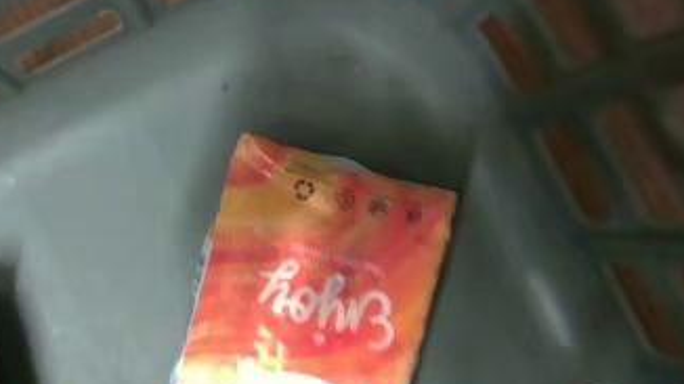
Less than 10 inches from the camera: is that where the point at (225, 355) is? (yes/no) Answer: Yes.
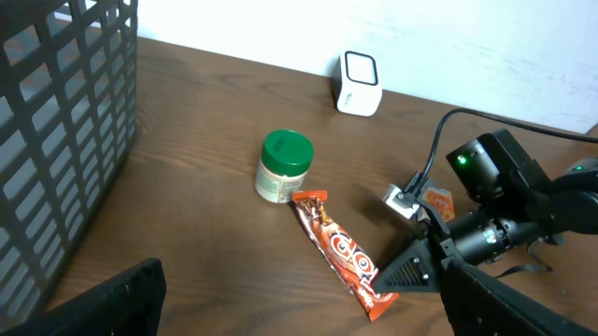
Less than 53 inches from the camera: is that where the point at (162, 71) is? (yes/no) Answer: Yes.
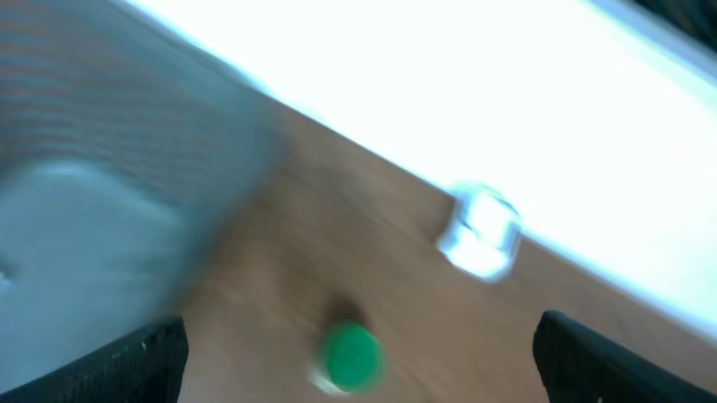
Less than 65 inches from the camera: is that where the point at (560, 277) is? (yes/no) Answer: Yes.
